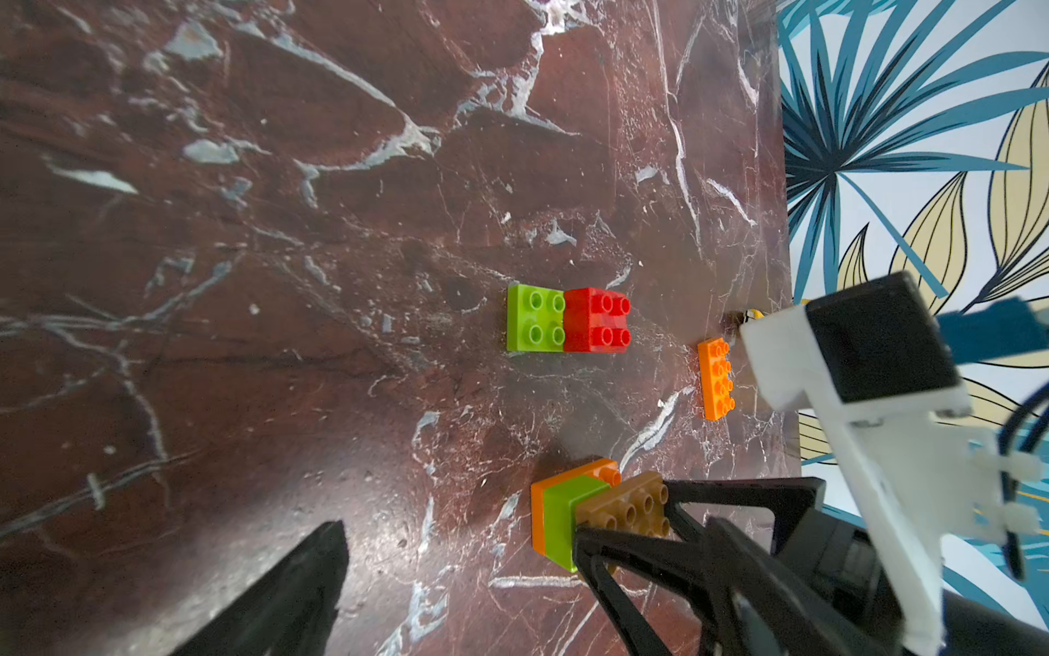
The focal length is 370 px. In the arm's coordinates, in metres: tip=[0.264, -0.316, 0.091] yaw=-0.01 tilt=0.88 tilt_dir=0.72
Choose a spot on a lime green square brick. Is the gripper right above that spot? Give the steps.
Lime green square brick: at (533, 304)
Going straight down, the gripper lands at: (399, 468)
Gap right in the image ≈ 0.064 m
Gap up in the image ≈ 0.068 m
Image right, in the arm's axes = (cos(yaw), sin(yaw)) = (cos(-0.01), sin(-0.01)) = (1.000, -0.010)
Image up, in the arm's axes = (-sin(yaw), cos(yaw)) = (0.010, 1.000)
Move = gap right × image right + gap up × image up = 0.064 × (1.000, -0.010) + 0.068 × (0.010, 1.000) = (0.065, 0.067) m
Goal = tip + move = (0.264, -0.316) + (0.065, 0.067) = (0.329, -0.249) m
Distance to move = √(0.065² + 0.067²) = 0.093 m
Lined up (within 0.02 m)? 0.093 ≥ 0.02, so no
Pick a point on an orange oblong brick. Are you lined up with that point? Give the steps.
Orange oblong brick: at (715, 367)
Going straight down, the gripper lands at: (399, 468)
Gap right in the image ≈ 0.276 m
Gap up in the image ≈ 0.033 m
Image right, in the arm's axes = (cos(yaw), sin(yaw)) = (cos(-0.01), sin(-0.01)) = (1.000, -0.010)
Image up, in the arm's axes = (-sin(yaw), cos(yaw)) = (0.010, 1.000)
Move = gap right × image right + gap up × image up = 0.276 × (1.000, -0.010) + 0.033 × (0.010, 1.000) = (0.276, 0.030) m
Goal = tip + move = (0.264, -0.316) + (0.276, 0.030) = (0.540, -0.286) m
Distance to move = √(0.276² + 0.030²) = 0.278 m
Lined up (within 0.02 m)? 0.278 ≥ 0.02, so no
